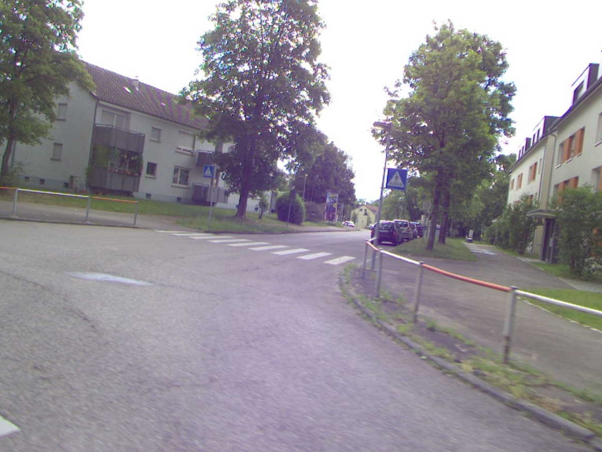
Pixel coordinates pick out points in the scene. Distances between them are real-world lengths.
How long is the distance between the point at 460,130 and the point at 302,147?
13170mm

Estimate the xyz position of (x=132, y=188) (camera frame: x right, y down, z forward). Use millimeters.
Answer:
(-11544, -2489, 35871)

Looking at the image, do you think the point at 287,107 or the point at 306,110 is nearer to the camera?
the point at 287,107

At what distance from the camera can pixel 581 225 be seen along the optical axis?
63.5ft

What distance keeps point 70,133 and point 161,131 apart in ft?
21.1

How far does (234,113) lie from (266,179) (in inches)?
249

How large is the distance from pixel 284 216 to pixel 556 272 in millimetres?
27100

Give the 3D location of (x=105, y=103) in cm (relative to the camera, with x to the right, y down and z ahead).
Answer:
(-1287, -782, 3443)

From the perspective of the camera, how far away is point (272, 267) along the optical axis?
13.5 metres

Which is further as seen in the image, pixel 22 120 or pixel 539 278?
pixel 22 120

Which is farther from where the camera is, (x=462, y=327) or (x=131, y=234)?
(x=131, y=234)

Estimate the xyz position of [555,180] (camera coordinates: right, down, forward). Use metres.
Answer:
(17.46, -3.04, 34.88)

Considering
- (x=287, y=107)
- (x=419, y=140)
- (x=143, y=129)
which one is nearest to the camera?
(x=419, y=140)

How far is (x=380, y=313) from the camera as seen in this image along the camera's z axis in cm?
798

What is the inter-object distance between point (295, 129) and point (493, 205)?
2040 inches

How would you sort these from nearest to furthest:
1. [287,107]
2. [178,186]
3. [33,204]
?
[33,204]
[287,107]
[178,186]

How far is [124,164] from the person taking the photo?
36.6 metres

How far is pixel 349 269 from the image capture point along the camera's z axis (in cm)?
1381

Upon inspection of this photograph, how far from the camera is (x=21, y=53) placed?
91.4 feet

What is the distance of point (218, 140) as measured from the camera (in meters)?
40.1

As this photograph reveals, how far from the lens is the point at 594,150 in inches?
1017

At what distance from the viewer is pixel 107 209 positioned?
2825cm

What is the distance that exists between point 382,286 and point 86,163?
2804cm
